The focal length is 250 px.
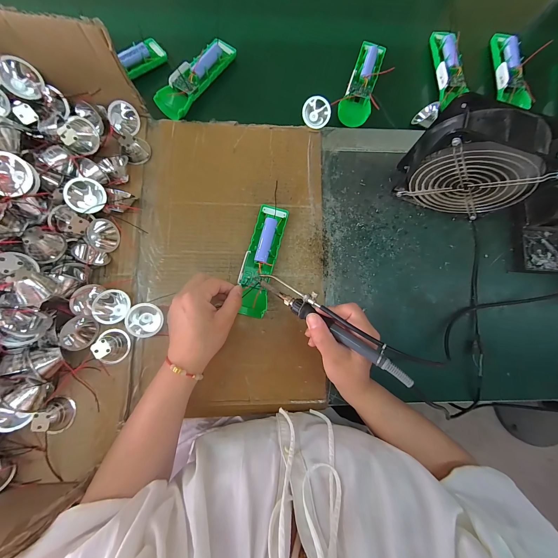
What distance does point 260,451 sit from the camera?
0.258 meters

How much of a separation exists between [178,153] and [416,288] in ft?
1.356

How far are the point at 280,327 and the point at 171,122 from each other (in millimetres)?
350

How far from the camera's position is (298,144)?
393 mm

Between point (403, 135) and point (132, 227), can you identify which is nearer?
point (132, 227)

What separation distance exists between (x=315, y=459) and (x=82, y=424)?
10.78 inches

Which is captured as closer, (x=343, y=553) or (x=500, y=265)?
(x=343, y=553)

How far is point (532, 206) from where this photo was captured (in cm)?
35.6

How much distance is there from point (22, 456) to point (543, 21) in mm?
1098

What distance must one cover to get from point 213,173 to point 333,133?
198mm

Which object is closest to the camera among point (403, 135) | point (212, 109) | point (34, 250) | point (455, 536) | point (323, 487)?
point (455, 536)

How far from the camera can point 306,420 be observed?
310 millimetres

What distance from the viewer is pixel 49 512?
224 mm

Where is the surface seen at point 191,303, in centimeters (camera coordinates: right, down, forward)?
(-9.4, 2.6, 27.4)

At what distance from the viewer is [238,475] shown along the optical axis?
0.234 m

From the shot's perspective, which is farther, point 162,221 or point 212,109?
point 212,109

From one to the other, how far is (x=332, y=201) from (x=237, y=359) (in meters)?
0.275

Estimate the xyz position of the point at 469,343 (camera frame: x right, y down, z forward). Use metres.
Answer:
(0.276, 0.094, 0.368)

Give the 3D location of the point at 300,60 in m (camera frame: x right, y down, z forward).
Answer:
(0.044, -0.445, 0.519)

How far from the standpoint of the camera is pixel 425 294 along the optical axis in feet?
1.266

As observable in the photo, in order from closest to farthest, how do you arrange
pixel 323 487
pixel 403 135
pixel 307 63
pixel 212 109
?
pixel 323 487
pixel 403 135
pixel 307 63
pixel 212 109

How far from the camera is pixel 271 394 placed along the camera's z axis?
1.155 ft

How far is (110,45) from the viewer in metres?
0.292
